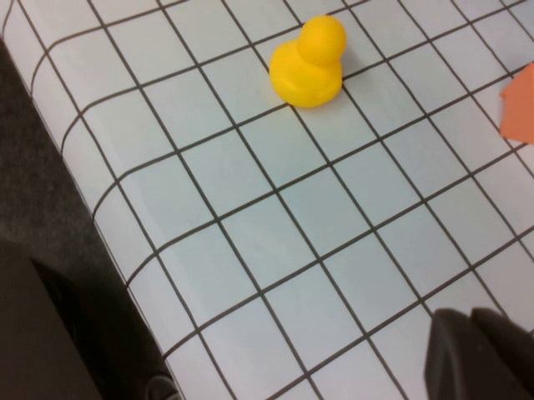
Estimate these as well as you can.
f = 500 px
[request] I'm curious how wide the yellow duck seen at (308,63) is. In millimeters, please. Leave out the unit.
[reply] 44
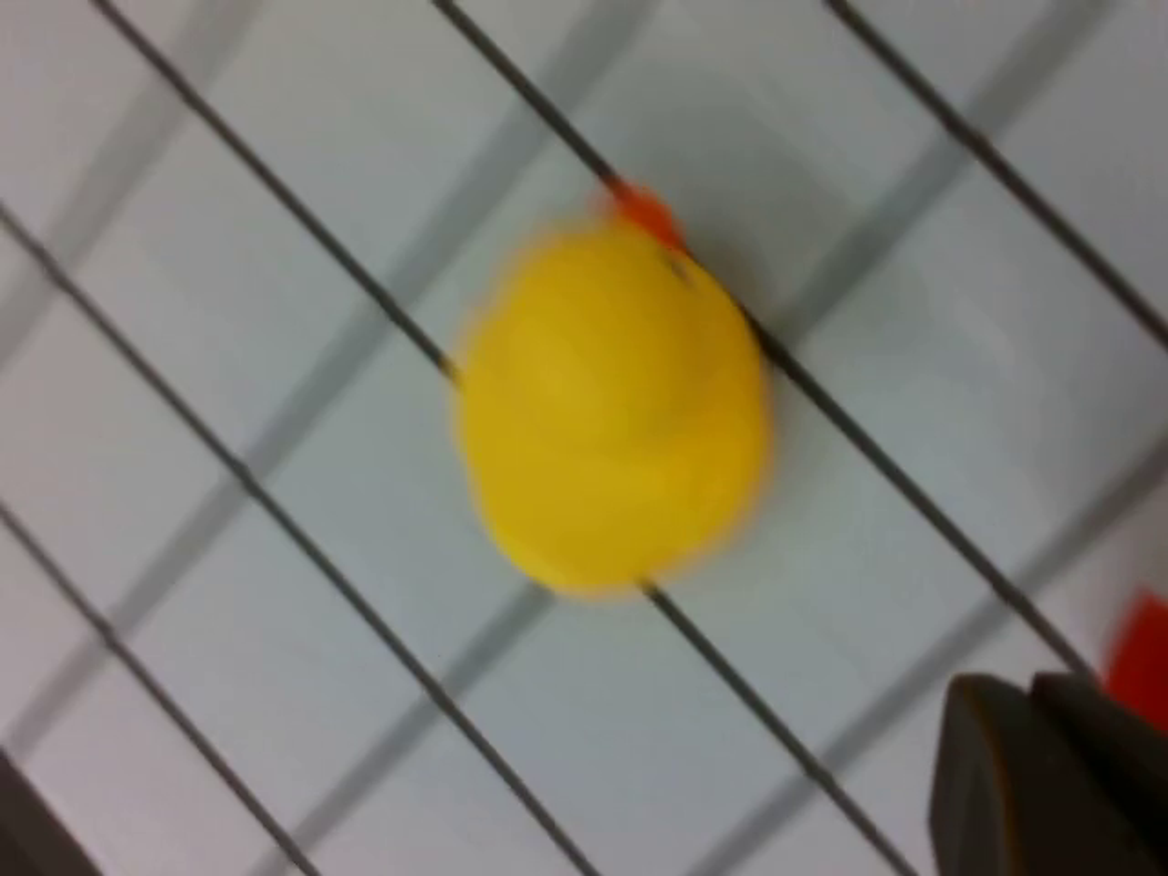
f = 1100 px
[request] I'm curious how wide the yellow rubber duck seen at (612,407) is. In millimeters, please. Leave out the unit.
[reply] 48
